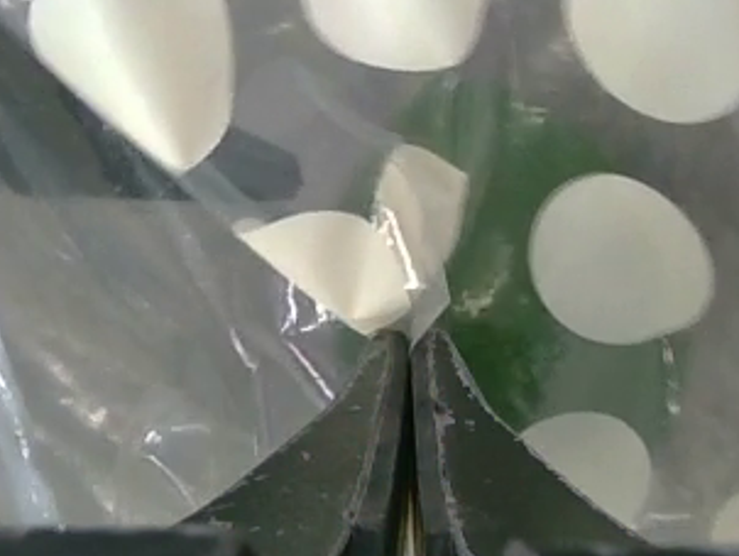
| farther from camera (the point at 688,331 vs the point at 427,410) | the point at 688,331 |
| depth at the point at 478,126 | 145 mm |
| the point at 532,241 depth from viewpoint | 146 mm |
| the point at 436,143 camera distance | 144 mm |
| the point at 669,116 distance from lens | 144 mm |
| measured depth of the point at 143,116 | 138 mm |
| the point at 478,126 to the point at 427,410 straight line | 53 mm |
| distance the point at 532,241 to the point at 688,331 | 29 mm |
